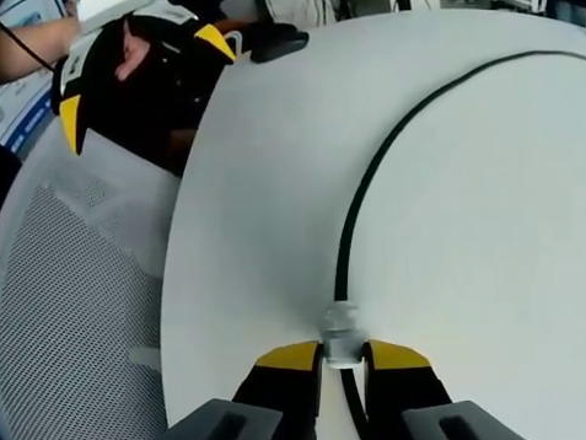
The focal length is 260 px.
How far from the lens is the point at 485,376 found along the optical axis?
0.275 ft

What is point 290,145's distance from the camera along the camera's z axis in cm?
21.8

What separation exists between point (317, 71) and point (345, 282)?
0.856 feet

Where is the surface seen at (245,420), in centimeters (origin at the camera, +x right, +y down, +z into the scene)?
(-1.4, 5.1, 5.1)

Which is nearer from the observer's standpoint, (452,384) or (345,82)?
(452,384)

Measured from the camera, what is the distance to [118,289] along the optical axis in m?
0.205

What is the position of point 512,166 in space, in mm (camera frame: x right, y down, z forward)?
(154, -39, 133)

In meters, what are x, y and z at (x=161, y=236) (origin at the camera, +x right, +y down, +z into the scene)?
(-0.147, 0.018, 0.262)

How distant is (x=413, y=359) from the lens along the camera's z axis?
7.7cm

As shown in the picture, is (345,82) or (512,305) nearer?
(512,305)

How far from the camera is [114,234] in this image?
0.230 meters

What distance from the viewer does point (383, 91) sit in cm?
22.0

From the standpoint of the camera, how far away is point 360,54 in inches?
10.98

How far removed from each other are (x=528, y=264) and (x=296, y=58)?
1.218ft

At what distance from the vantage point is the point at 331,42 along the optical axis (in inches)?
13.03

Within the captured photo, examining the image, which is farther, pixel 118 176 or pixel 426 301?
pixel 118 176

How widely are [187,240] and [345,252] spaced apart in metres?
0.133

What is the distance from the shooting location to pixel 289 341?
5.25 inches

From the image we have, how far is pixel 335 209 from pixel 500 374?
0.141 metres

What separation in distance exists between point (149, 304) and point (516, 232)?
0.300 metres

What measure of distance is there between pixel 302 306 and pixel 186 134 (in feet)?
1.994

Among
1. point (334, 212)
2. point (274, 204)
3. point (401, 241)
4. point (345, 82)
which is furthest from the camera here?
point (345, 82)

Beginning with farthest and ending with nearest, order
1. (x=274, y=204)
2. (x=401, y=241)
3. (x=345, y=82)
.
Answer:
(x=345, y=82), (x=274, y=204), (x=401, y=241)
